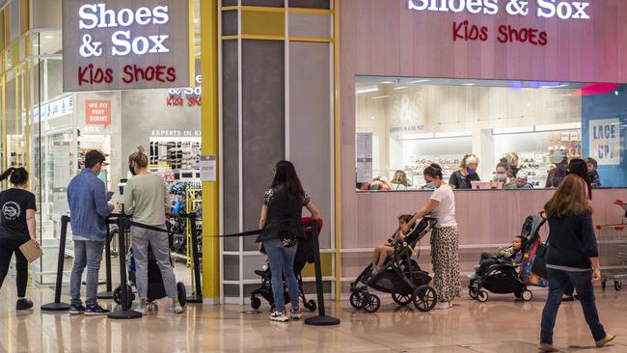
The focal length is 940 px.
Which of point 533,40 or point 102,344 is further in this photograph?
point 533,40

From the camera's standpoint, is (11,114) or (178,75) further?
(11,114)

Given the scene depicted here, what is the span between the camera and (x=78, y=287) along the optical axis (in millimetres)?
10125

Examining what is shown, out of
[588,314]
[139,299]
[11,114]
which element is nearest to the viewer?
[588,314]

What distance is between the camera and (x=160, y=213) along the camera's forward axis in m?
9.99

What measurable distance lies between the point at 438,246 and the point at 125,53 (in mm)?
4288

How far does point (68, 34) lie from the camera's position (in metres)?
11.2

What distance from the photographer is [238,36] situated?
10680 millimetres

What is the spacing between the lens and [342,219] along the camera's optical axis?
11.0 m

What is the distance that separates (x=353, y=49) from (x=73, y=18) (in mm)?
3367

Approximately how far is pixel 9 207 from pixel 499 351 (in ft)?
19.2

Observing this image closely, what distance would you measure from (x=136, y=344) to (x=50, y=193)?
558 cm

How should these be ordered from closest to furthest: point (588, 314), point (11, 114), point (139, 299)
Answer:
point (588, 314)
point (139, 299)
point (11, 114)

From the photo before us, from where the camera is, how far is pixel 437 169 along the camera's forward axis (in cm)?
1028

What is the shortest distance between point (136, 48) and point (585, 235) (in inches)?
230

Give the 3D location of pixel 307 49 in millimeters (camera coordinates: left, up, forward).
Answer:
(73, 1476, 10898)

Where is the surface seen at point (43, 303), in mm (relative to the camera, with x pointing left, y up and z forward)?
(3198, -1504, 11109)

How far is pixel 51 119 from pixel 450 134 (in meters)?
5.57

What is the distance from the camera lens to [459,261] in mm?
11500

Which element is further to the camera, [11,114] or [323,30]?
[11,114]

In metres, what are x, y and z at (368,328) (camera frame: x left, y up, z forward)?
(-0.54, -1.47, 9.05)

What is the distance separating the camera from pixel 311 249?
9.73 m

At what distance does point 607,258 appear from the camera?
12.3 meters
